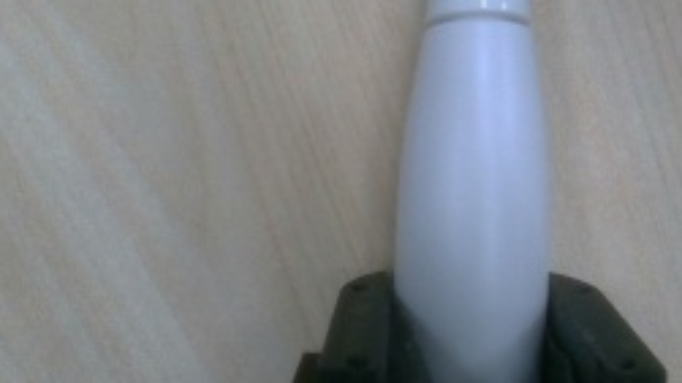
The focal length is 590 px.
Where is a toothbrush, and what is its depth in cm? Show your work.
Position in the image: (471, 253)
Opposite edges: (395, 279), (547, 280)
Size in the image = sqrt((547 - 395)^2 + (280 - 279)^2) = 152 px
True size: about 2.3 cm
Depth = focal length * true size / size in the image = 590 * 2.3 / 152 = 8.9 cm
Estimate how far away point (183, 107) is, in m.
0.123
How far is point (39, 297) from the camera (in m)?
0.130
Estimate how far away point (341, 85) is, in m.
0.124
